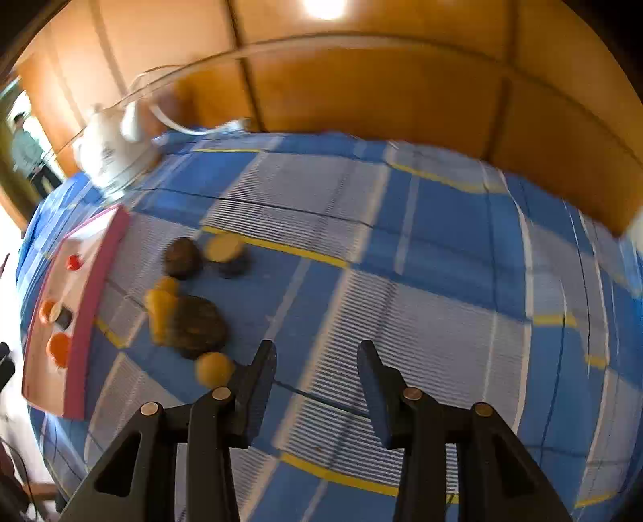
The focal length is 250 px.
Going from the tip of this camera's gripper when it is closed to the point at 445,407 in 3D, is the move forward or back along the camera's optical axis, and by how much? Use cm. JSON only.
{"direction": "back", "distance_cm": 5.9}

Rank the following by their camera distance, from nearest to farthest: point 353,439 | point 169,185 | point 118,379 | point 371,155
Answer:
1. point 353,439
2. point 118,379
3. point 371,155
4. point 169,185

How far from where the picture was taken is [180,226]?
0.253m

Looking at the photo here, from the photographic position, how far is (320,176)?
0.877 ft

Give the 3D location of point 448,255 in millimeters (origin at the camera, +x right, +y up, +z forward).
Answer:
(117, 22, 196)

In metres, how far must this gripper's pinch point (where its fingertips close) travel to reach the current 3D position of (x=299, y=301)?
0.066

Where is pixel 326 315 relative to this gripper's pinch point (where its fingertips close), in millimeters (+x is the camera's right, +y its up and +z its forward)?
(7, 10, 53)

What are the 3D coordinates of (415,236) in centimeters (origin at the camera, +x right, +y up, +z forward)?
(9.0, 4.0, 21.0)

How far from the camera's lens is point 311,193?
9.99 inches

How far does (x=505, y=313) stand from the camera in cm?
16.2

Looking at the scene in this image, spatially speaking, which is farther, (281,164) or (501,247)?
(281,164)

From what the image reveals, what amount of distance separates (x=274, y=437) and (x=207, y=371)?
0.064 m

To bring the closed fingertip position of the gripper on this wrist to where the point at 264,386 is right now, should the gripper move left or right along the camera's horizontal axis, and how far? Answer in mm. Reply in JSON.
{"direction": "left", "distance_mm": 21}

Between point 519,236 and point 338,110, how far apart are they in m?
0.296

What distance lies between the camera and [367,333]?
17.1cm

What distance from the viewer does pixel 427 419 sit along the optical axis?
0.063 m

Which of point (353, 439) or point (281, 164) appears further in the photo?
point (281, 164)

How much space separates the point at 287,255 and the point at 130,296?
17.8 cm

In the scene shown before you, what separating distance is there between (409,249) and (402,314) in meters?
0.062

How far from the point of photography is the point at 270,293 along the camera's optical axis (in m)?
0.198

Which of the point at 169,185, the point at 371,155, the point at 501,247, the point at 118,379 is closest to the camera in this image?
the point at 118,379

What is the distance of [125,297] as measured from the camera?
0.208 m

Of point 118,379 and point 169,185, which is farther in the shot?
point 169,185

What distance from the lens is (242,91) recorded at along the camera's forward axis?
0.313 m

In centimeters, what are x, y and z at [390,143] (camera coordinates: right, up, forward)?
(10.2, 18.8, 29.0)

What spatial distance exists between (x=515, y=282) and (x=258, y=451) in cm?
25.1

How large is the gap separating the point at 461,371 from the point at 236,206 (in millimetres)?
268
